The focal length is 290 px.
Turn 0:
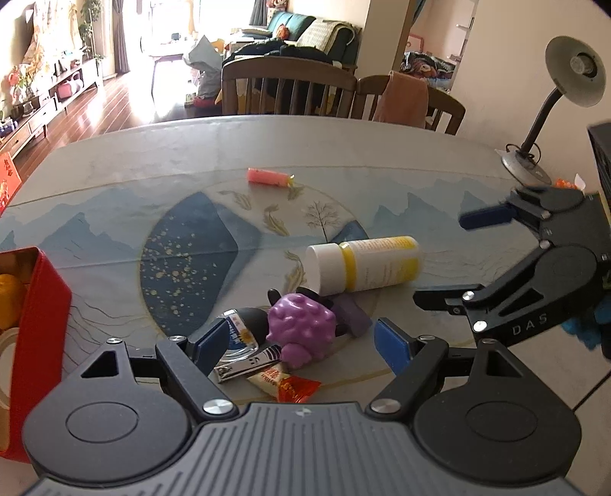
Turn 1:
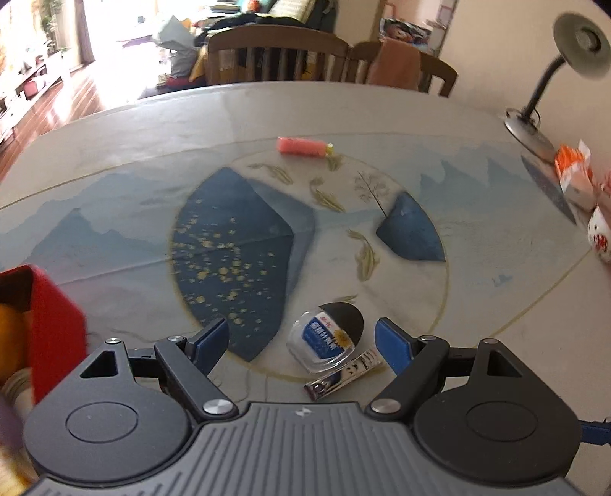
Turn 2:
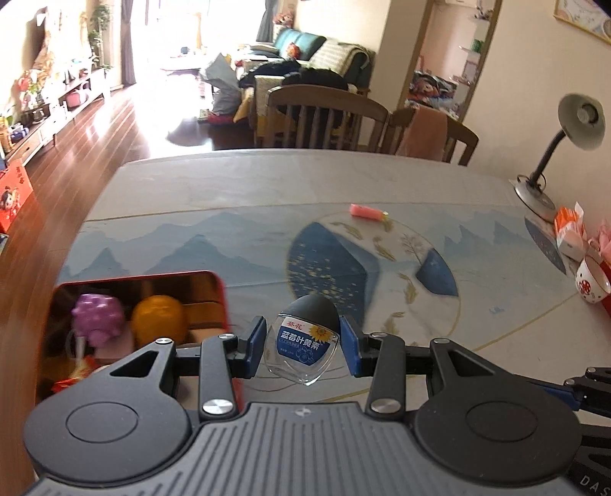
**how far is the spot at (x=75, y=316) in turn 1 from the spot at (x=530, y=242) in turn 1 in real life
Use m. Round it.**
About 0.47 m.

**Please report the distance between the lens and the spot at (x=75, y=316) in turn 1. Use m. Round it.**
About 0.15 m.

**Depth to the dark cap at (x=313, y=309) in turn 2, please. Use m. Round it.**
About 0.15 m.

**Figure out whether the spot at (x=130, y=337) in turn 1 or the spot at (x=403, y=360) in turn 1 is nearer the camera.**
The spot at (x=403, y=360) in turn 1.

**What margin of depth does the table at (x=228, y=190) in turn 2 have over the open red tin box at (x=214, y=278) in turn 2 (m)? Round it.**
About 0.19 m.

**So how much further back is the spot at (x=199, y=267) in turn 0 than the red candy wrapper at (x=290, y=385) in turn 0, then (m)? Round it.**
About 0.08 m.

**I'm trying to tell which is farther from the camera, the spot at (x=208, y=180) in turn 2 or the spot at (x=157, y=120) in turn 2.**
The spot at (x=157, y=120) in turn 2.

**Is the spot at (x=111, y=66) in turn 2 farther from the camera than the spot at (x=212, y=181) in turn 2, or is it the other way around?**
The spot at (x=111, y=66) in turn 2.

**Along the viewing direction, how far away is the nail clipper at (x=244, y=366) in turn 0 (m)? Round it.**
About 0.20 m.

